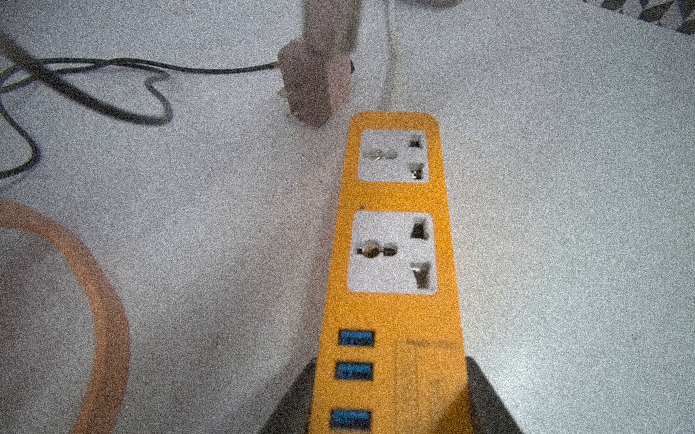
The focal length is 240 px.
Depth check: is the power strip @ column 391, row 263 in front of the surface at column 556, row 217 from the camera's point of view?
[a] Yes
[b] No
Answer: [a] Yes
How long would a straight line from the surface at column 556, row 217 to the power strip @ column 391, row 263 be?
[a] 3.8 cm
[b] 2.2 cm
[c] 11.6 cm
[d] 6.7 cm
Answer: [c] 11.6 cm
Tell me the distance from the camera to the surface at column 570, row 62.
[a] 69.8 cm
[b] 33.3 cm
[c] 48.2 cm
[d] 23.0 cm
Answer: [d] 23.0 cm
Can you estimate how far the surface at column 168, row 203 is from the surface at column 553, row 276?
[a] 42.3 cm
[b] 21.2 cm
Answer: [b] 21.2 cm
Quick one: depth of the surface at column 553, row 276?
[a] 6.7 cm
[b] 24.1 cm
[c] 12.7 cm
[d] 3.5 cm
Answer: [c] 12.7 cm
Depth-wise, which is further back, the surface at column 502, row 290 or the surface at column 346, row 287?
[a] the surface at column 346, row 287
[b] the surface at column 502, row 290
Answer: [b] the surface at column 502, row 290
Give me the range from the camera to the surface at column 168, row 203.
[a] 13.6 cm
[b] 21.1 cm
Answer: [a] 13.6 cm
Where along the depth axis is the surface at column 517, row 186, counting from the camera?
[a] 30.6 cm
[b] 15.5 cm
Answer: [b] 15.5 cm
